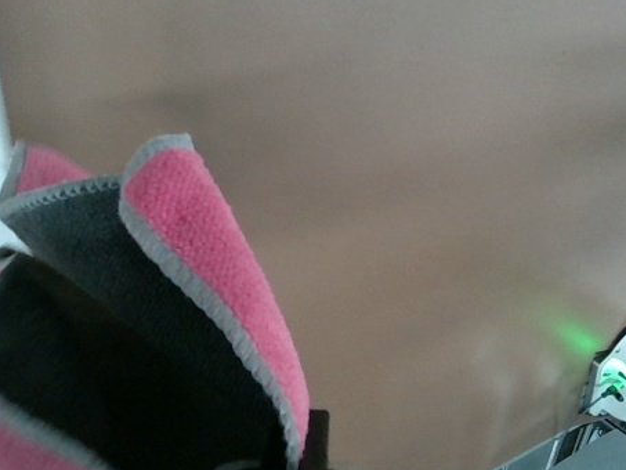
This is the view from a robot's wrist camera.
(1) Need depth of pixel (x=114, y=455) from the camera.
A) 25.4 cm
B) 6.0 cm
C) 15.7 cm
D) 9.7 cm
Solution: C
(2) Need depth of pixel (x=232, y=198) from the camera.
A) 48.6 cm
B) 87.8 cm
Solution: A
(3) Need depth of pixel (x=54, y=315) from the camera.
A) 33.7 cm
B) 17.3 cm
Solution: B
